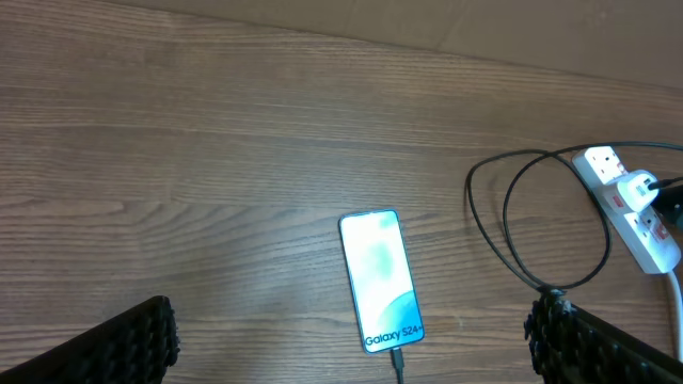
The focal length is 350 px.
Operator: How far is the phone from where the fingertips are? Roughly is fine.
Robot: 32 cm
